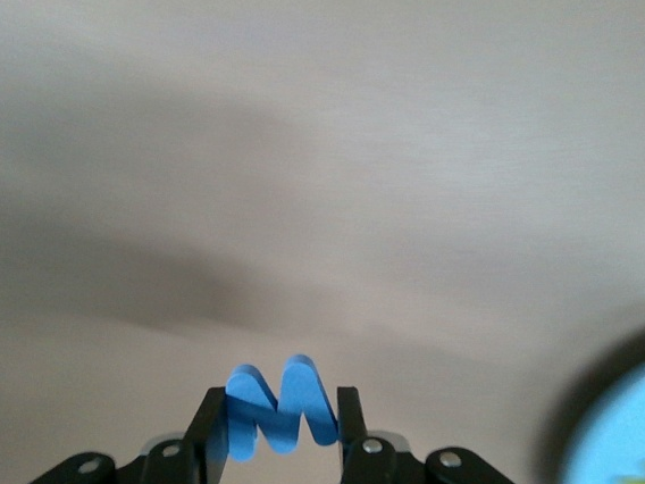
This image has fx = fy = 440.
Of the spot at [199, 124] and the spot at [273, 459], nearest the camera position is the spot at [199, 124].
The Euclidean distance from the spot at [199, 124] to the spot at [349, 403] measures 5.8 in.
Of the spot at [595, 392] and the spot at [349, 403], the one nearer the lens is the spot at [349, 403].
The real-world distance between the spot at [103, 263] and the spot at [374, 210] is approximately 5.7 in.
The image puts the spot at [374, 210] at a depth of 9.1 in.
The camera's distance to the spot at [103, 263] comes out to 8.9 in.
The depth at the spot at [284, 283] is 9.3 in.
